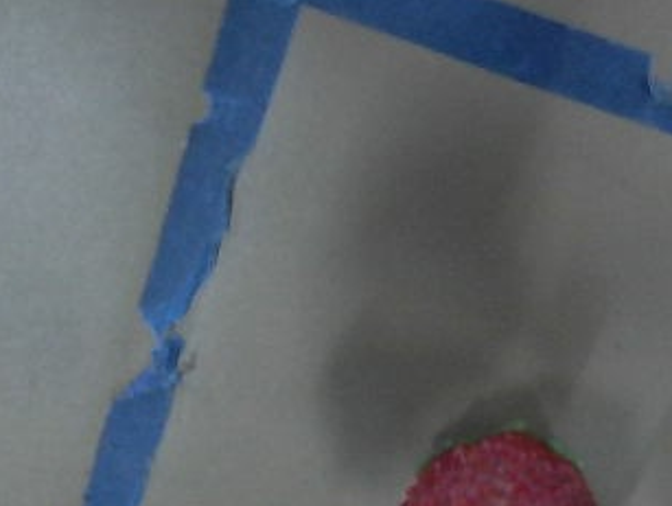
(1) does the surface at (353, 423) exceed 40 centimetres in distance from the camera
Solution: No
(2) Report the depth value at the surface at (106, 77). Give it in centimetres.
Solution: 14.8 centimetres
(3) Which is nearer to us in this shot, the surface at (252, 465) or the surface at (657, 86)?
Solution: The surface at (657, 86)
